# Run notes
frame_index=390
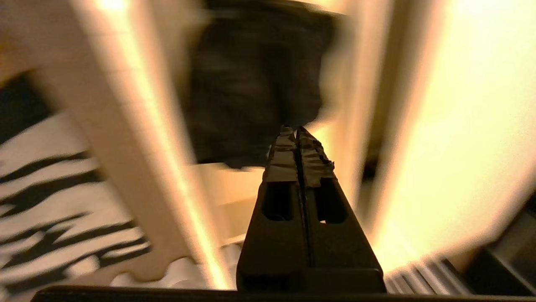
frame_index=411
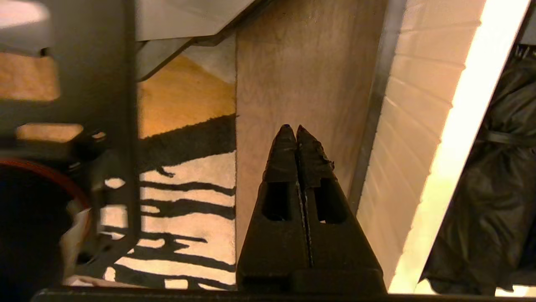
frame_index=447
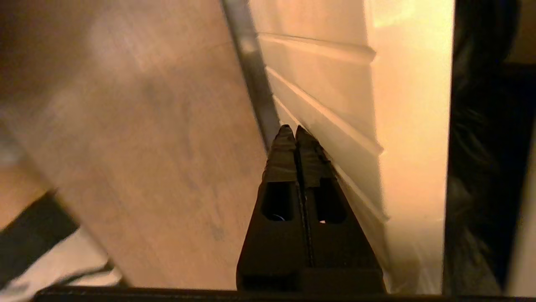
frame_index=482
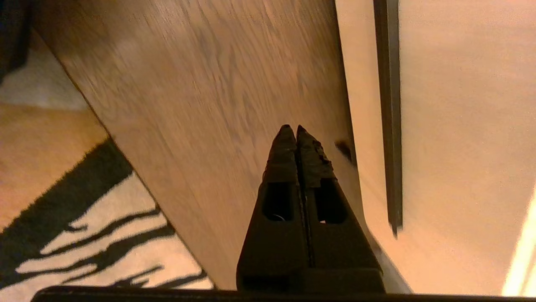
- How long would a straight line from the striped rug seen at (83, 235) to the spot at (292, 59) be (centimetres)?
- 58.9 centimetres
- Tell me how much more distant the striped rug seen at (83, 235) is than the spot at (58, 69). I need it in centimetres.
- 15.0 centimetres
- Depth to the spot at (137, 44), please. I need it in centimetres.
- 45.9 centimetres
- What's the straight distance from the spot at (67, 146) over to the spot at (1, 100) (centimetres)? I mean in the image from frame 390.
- 12.9 centimetres
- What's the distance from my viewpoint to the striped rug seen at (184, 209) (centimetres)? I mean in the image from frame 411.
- 70.0 centimetres
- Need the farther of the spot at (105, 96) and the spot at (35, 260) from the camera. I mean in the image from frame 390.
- the spot at (35, 260)
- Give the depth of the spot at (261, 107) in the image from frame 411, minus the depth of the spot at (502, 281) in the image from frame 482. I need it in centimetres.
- 33.6 centimetres
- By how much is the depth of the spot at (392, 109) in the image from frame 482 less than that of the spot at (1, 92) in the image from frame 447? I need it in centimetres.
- 9.6 centimetres
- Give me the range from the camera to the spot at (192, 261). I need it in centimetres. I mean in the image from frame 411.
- 75.6 centimetres
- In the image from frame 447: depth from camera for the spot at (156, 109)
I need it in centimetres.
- 45.0 centimetres
